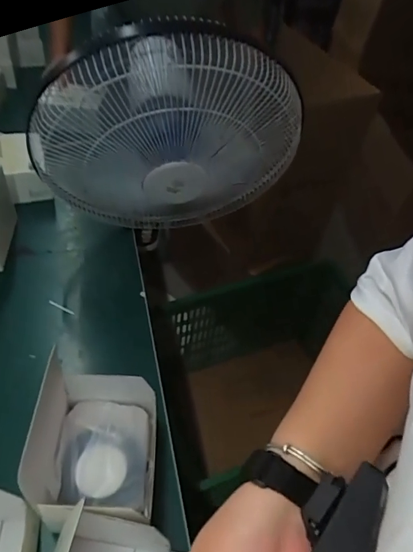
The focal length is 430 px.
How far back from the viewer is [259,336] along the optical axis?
1471 mm

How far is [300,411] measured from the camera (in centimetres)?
35.5

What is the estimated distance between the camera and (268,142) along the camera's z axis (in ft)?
2.204

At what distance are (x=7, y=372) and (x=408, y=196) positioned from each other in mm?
1319

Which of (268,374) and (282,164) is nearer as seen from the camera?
(282,164)

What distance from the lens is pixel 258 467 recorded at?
0.310 m

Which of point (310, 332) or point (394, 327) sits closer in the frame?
point (394, 327)

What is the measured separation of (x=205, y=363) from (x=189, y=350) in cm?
9.5

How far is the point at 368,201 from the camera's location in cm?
138.0

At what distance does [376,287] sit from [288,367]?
1186 millimetres

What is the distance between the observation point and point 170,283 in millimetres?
1861

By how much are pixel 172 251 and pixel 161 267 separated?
8.0 centimetres

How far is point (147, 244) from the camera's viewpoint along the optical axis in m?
1.097

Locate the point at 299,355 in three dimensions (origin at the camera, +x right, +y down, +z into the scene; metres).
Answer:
(0.331, 0.282, 1.547)

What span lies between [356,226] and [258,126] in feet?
3.082

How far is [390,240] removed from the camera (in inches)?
60.11

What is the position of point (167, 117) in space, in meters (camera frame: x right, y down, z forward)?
(-0.051, -0.210, 0.575)

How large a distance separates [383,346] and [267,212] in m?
0.932

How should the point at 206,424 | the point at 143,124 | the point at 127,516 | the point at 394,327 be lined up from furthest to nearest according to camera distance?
the point at 206,424, the point at 143,124, the point at 127,516, the point at 394,327

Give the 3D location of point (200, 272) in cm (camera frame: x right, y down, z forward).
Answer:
(-2.6, -1.6, 188.8)

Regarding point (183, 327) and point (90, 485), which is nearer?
point (90, 485)

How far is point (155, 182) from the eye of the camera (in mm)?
659

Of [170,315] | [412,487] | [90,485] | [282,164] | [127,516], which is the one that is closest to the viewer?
[412,487]
